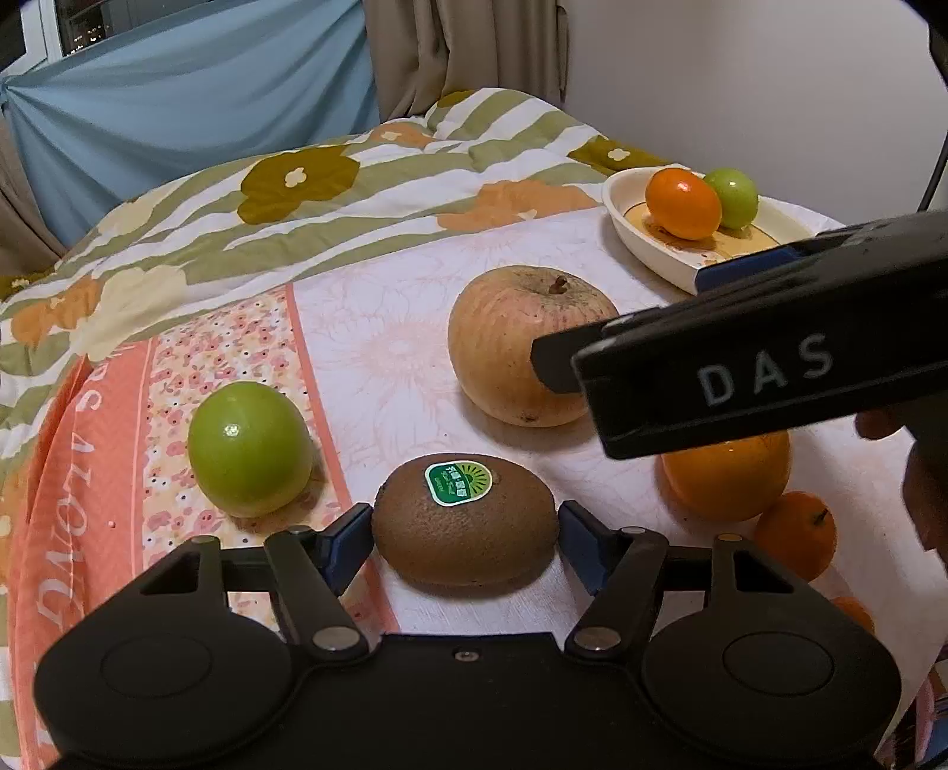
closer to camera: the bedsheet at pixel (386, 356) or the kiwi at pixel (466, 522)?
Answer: kiwi
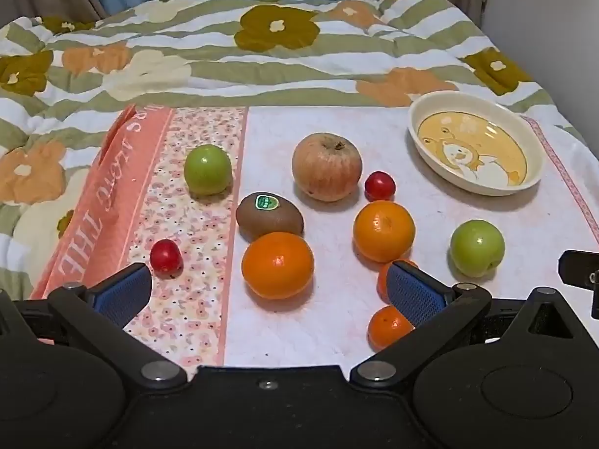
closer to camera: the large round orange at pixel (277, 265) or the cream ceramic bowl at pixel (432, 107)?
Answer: large round orange
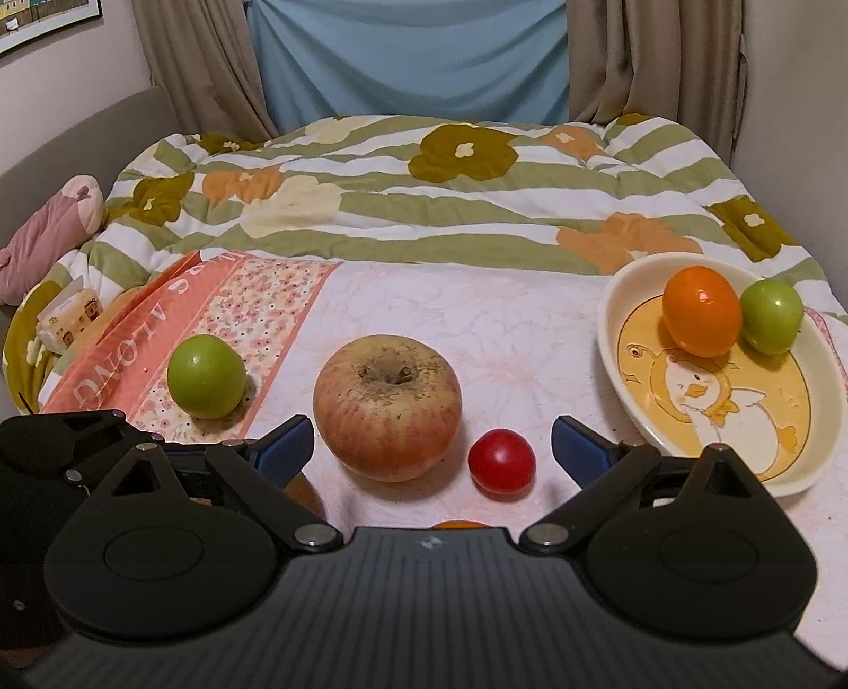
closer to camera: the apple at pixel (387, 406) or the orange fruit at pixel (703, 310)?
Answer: apple
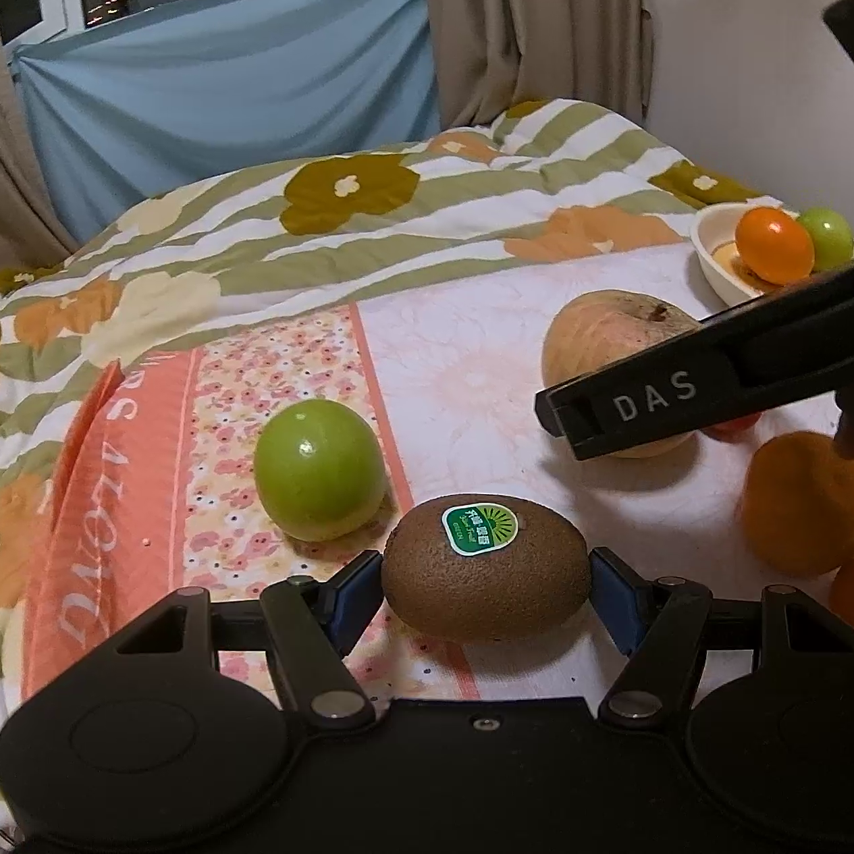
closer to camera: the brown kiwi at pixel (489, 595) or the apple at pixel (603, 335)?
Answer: brown kiwi
